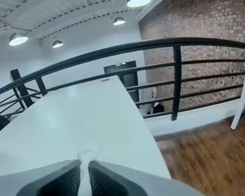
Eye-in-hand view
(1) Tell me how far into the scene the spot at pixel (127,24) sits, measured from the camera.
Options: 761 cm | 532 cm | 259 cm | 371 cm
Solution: 532 cm
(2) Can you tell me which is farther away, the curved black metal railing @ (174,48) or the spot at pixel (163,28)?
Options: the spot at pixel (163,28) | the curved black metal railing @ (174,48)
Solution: the spot at pixel (163,28)
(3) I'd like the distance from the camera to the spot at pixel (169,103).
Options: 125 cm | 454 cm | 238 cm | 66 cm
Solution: 454 cm
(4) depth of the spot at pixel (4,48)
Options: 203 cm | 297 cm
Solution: 203 cm
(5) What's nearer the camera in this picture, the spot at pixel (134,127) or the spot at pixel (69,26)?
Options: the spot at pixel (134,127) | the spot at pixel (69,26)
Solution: the spot at pixel (134,127)
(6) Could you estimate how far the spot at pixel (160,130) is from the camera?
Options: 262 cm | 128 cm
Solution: 128 cm
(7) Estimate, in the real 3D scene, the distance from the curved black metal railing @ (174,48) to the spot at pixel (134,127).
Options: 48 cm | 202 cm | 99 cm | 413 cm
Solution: 99 cm
